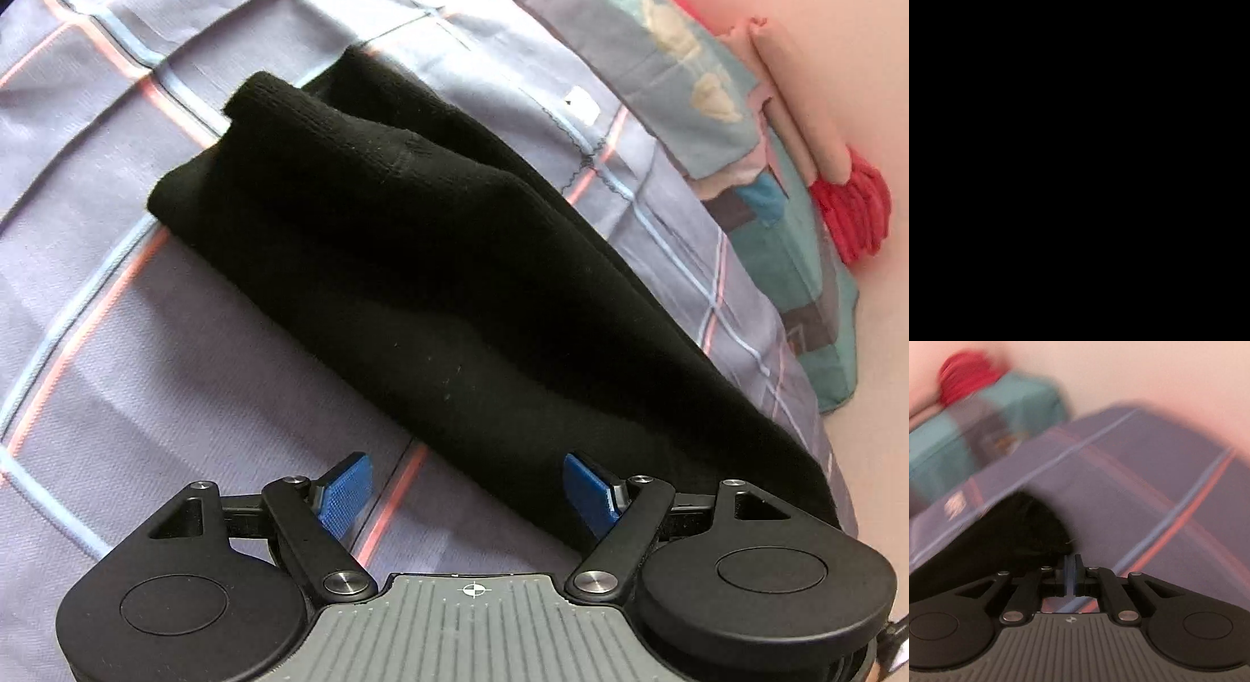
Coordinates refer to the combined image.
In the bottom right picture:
The camera sees the black pants @ (1024, 524) at a depth of 0.171 metres.
The Euclidean distance from pixel (1235, 508) to the black pants @ (1024, 524) measures 0.211 metres.
For pixel (1034, 371) versus pixel (1095, 529), the deeper object is pixel (1034, 371).
The image puts pixel (1107, 391) at a depth of 0.504 metres.
Pixel (1009, 485) has a depth from the camera of 0.210 metres.
Between pixel (1235, 508) and pixel (1218, 475), the one lying at greater depth is pixel (1218, 475).
From the lens, pixel (1164, 512) is about 0.164 metres away.
